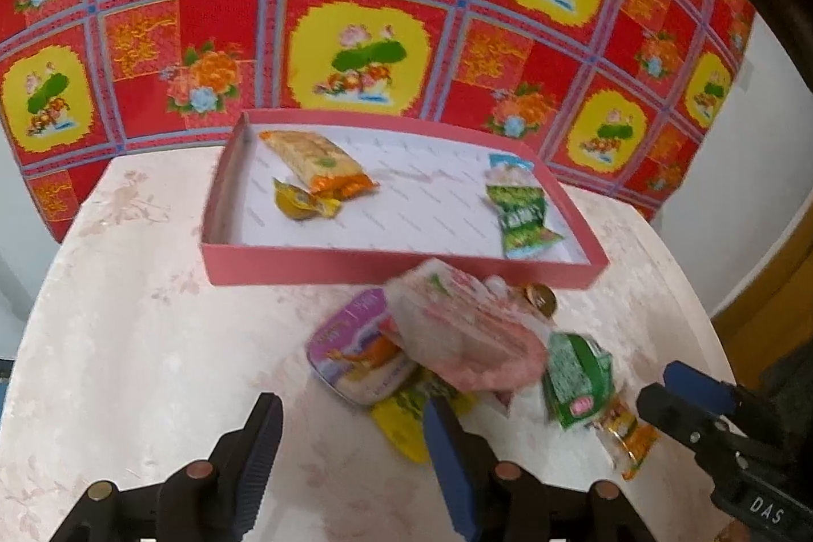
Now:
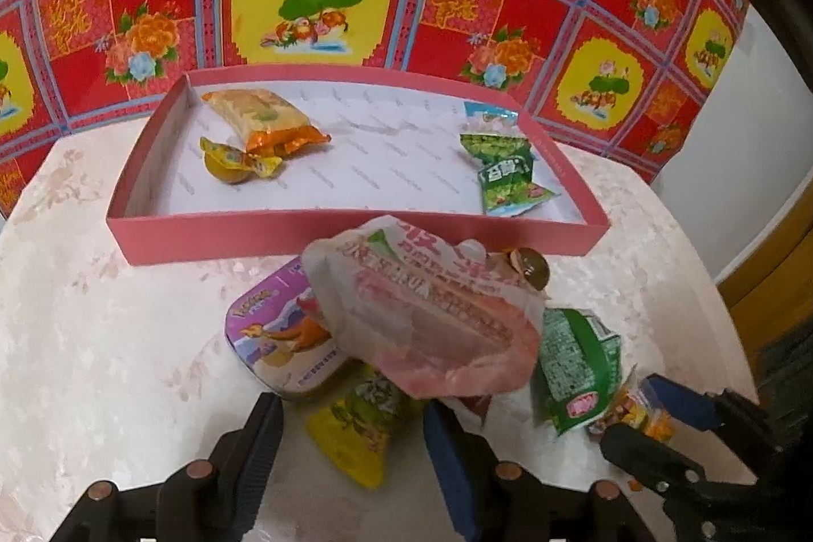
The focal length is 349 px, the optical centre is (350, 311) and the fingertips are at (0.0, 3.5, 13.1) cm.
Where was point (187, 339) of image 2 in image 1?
[269, 350]
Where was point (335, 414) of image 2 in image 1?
[398, 402]
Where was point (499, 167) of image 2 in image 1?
[518, 215]
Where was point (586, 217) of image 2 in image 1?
[589, 257]
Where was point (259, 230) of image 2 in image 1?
[329, 264]
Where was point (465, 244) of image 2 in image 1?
[492, 281]
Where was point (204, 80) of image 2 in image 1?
[261, 119]
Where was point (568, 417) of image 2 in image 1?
[571, 416]
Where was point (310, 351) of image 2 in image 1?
[381, 369]
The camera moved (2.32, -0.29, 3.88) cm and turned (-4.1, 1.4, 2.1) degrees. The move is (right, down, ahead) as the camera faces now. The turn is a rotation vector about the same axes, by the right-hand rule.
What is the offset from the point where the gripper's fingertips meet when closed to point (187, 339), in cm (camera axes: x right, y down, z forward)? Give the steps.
Match in image 1: (269, 350)
Lens distortion: too large to triangulate
Depth by eye ≈ 13.5 cm
Right of the camera ≈ -6.8 cm
Down from the camera ≈ 1.2 cm
Offset = (right, down, depth) - fingertips = (-6.8, 1.2, 13.5) - (0.0, 3.5, 13.1) = (-6.8, -2.3, 0.4) cm
Would the fingertips close on that exact spot? no
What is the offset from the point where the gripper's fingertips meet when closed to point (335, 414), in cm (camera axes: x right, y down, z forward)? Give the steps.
Match in image 1: (398, 402)
Lens distortion: small
Corrected for the turn = (398, 402) rotated by (4.1, -1.4, -2.1) degrees = (391, 374)
Shift in x = 391 - 335 = 56 px
Pixels from centre = 391 - 350 = 41 px
Depth = (focal length × move right - pixels from centre × move ahead) / shift = (349 × 2.32 - 41 × 3.88) / 56 = (809.68 - 159.08) / 56 = 650.6 / 56 = 11.6 cm
Right of the camera = (x - centre x) × depth / focal length = (335 - 350) × 11.6 / 349 = -0.5 cm
Down from the camera = (y - centre y) × depth / focal length = (414 - 311) × 11.6 / 349 = 3.4 cm
Offset = (right, down, depth) - fingertips = (-0.5, 3.4, 11.6) - (0.0, 3.5, 13.1) = (-0.5, -0.1, -1.5) cm
Would the fingertips close on that exact spot? yes
